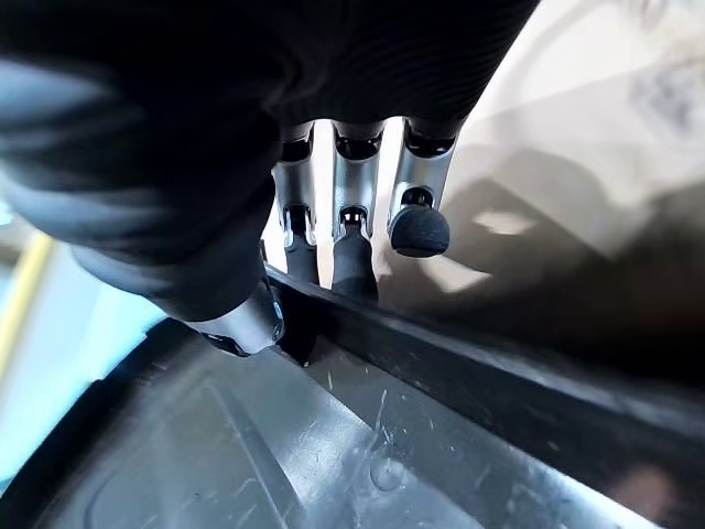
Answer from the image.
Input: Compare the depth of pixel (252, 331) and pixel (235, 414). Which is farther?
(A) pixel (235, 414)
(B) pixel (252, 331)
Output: A
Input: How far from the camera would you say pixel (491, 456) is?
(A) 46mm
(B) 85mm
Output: B
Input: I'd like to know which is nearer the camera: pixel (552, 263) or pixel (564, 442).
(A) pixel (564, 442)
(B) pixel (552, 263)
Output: A
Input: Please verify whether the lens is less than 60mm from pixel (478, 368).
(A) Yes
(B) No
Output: B
